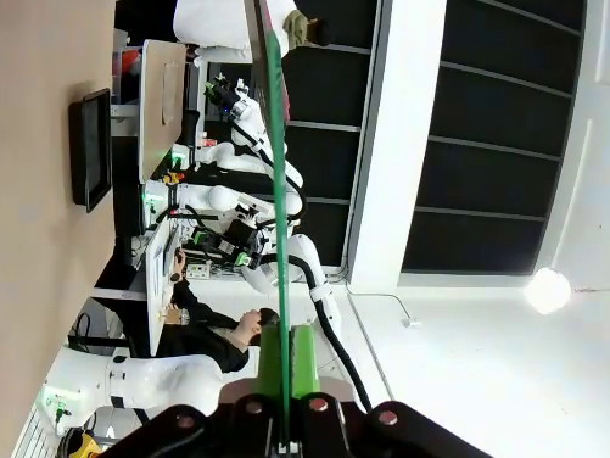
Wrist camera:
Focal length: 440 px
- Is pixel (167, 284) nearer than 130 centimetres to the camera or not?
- no
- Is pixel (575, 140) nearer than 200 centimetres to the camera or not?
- no
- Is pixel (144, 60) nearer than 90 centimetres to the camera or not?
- no
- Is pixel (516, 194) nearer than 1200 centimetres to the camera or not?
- yes
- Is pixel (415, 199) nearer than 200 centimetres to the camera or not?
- no
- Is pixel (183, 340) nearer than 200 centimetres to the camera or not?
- no
